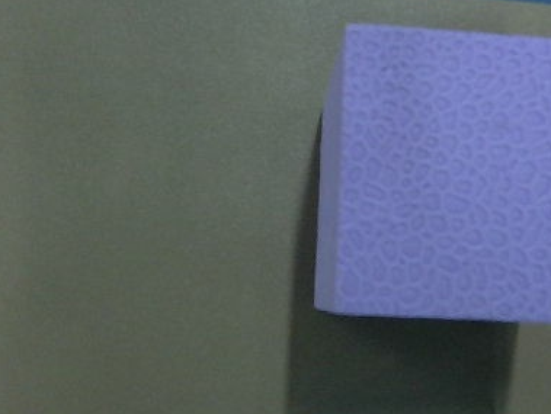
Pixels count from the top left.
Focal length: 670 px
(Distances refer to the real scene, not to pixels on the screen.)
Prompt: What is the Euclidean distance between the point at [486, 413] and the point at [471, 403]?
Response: approx 0.2 inches

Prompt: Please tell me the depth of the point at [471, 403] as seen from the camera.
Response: Roughly 7.5 inches.

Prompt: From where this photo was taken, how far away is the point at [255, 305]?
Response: Somewhere near 7.5 inches.

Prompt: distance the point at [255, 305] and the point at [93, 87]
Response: Estimated: 3.1 inches.

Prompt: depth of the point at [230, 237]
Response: Somewhere near 7.6 inches.

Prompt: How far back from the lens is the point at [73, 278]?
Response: Estimated at 7.5 inches.

